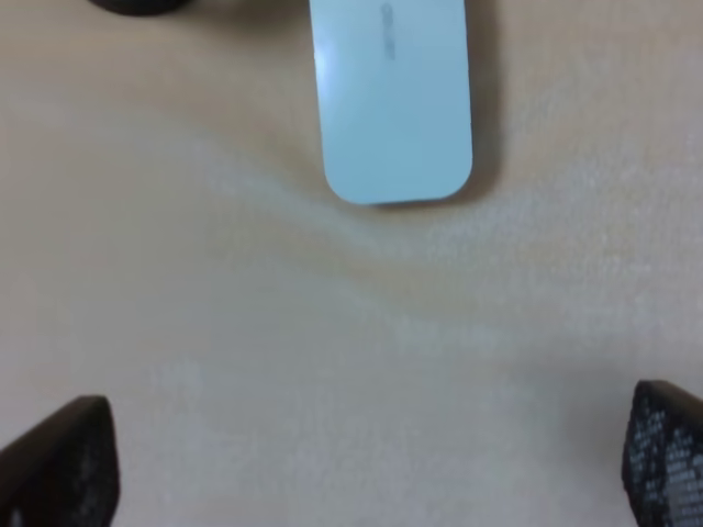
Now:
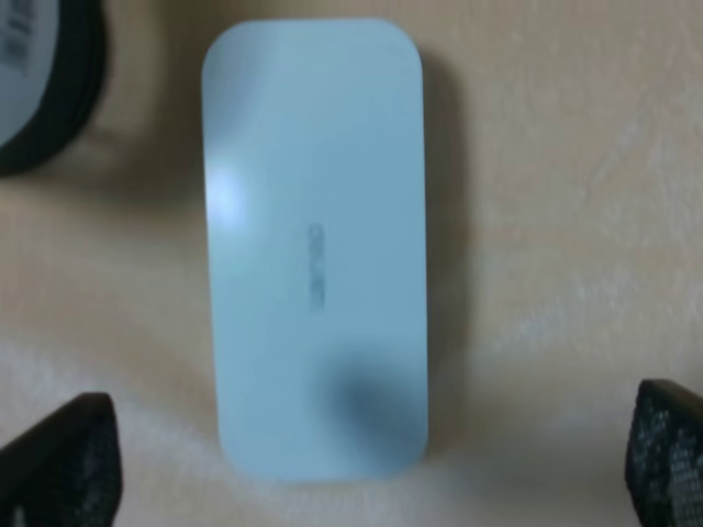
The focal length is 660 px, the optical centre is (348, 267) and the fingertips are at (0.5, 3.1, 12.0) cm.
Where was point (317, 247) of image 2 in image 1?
[389, 19]
